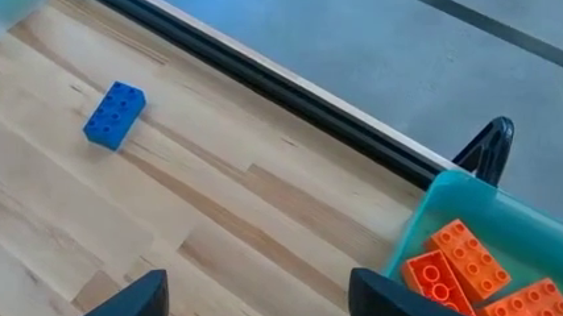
Tell me whether the blue block at (123, 104) is left or right of the end effector. Answer: Left.
Give me the side offset to the orange-red block at (535, 308), measured from the fingertips. In cm, please. Answer: 23.8 centimetres to the right.
What's the vertical misalignment between the gripper heading and the orange-red block at (535, 308), seen in the wrist cam (cm)? Answer: 13.6 centimetres down.
How far are the fingers' ends from the teal tray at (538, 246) (cm)? Answer: 34.8 centimetres.
In the wrist camera, up or down from the end effector centerline, how far is the blue block at (123, 104) (cm)? Answer: 0.7 centimetres up.
After a 19 centimetres push forward along its pointing axis, is the end effector still shy of the blue block at (123, 104)? Answer yes or no. Answer: Yes.
